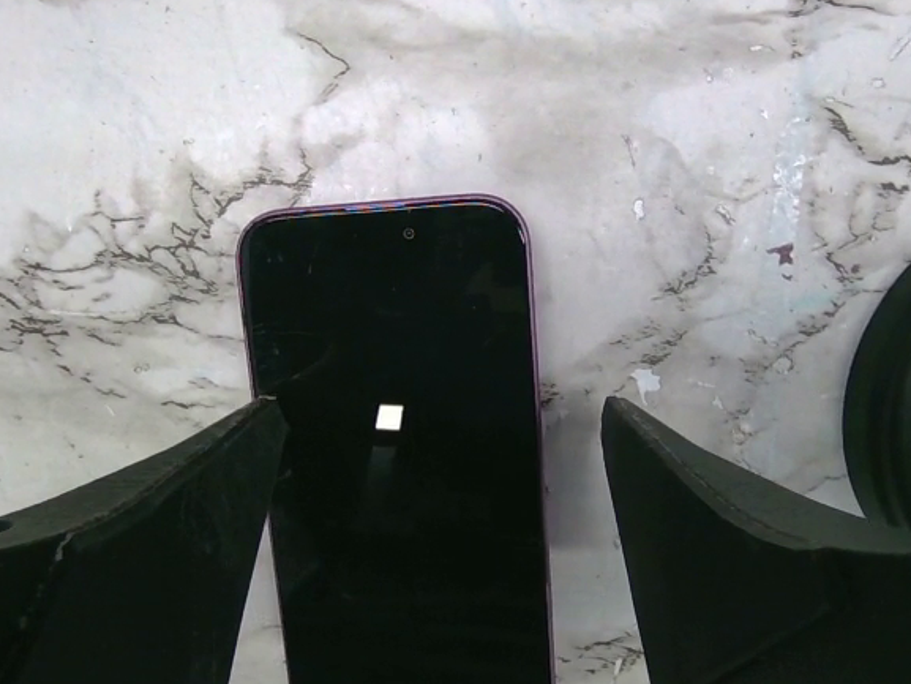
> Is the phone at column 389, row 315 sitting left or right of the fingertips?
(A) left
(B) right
A
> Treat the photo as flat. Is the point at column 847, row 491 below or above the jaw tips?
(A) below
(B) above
A
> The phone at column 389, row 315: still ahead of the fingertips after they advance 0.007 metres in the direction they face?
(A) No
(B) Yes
B
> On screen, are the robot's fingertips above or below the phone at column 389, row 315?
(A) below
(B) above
A
